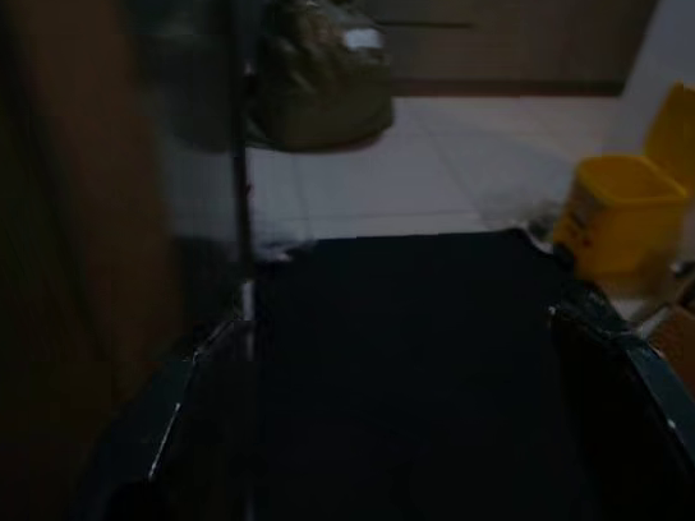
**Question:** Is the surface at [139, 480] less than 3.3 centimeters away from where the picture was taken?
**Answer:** No.

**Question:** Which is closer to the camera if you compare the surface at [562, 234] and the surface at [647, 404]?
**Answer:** The surface at [647, 404].

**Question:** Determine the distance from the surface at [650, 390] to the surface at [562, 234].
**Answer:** 137.7 centimeters.

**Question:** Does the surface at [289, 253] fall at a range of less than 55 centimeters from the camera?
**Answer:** No.

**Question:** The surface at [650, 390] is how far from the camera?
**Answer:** 7.5 centimeters.

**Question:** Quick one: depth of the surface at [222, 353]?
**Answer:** 9.4 centimeters.

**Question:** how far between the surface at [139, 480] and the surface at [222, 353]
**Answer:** 3.0 centimeters.

